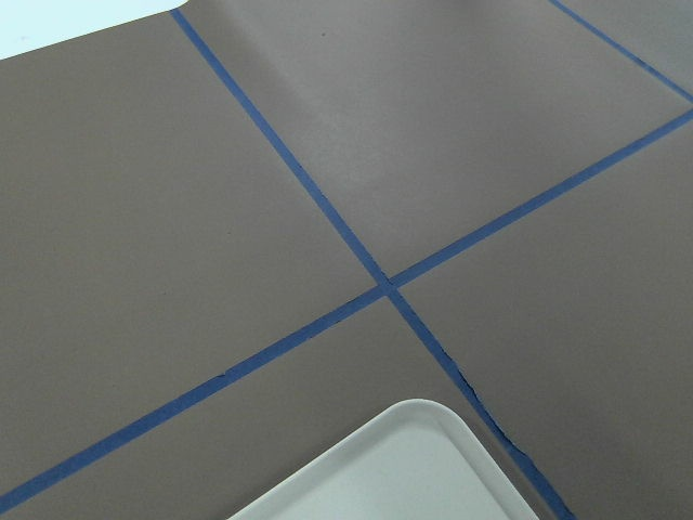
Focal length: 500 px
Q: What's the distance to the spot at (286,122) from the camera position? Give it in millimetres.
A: I'd say 460 millimetres.
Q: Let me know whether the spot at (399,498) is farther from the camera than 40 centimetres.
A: No.
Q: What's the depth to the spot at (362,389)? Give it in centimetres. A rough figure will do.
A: Around 33 centimetres.
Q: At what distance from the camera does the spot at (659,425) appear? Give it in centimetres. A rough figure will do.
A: Roughly 34 centimetres.
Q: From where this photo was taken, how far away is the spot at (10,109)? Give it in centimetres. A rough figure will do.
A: I'd say 45 centimetres.
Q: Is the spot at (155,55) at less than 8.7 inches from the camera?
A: No.
